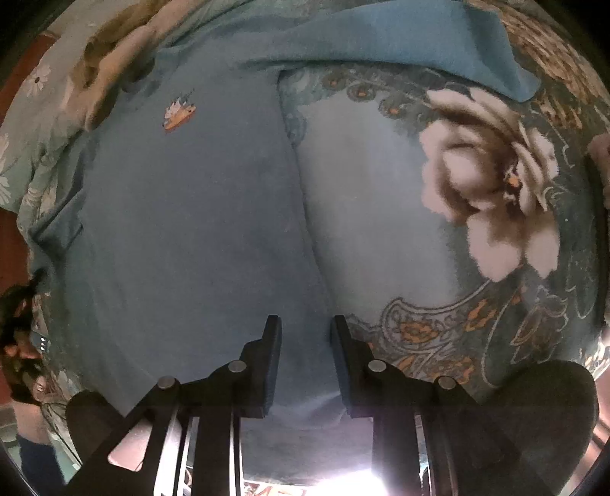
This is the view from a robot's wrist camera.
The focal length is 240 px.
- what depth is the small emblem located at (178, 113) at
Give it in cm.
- That's 17.9 centimetres.
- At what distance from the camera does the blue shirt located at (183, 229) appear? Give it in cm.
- Around 17.4 centimetres.
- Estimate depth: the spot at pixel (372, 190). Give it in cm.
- The depth is 14.0 centimetres.
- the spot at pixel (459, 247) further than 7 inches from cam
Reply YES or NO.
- NO
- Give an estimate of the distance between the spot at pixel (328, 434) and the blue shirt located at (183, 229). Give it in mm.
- Roughly 205 millimetres in a straight line.
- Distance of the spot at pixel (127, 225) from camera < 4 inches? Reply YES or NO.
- NO
